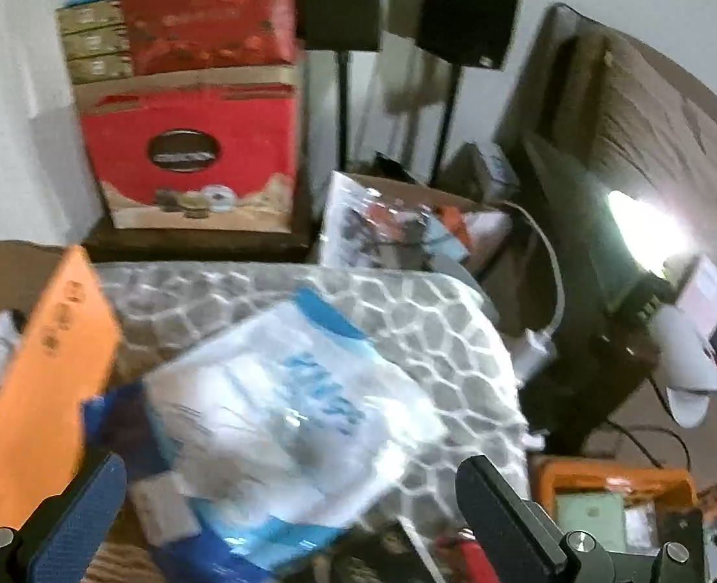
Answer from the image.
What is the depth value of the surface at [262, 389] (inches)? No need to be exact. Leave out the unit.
10
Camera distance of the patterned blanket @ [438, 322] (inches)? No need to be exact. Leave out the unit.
13
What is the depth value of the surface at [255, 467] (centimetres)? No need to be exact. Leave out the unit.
21
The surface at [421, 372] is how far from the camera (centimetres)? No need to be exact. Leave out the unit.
29
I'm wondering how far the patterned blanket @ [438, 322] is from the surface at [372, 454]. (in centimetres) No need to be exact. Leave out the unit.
14
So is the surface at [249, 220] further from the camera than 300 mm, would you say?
yes
